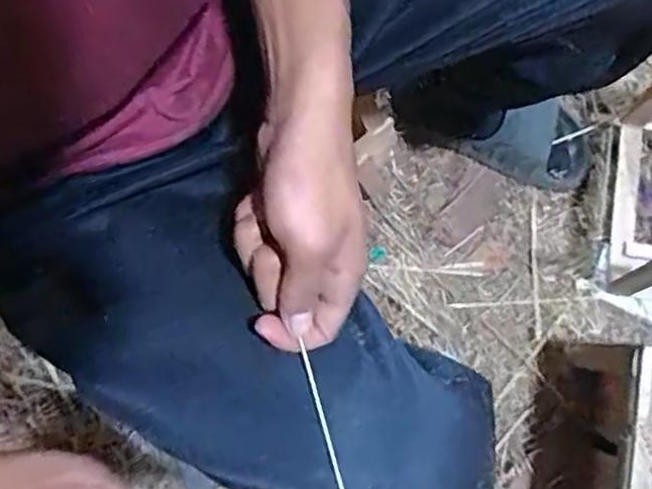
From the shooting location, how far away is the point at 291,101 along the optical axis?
35.1cm

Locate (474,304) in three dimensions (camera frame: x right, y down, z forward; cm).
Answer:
(18.1, 6.8, 84.5)

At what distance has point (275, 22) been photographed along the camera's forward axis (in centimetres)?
36.2

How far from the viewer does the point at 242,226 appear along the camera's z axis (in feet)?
1.25

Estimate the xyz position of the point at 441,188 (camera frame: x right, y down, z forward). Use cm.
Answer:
(15.2, -7.6, 90.6)

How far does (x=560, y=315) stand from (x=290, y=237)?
58.0 centimetres

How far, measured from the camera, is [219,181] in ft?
1.53

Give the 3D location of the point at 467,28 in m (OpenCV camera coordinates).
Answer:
(0.115, -0.174, 0.546)

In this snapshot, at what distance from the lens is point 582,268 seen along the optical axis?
860 millimetres

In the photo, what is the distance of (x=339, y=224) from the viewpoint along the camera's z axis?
0.35 m

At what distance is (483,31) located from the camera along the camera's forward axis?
0.55 metres

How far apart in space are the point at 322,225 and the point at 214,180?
0.482 ft

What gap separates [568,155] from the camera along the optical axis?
879mm

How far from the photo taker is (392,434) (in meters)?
0.38

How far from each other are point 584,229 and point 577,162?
0.283ft
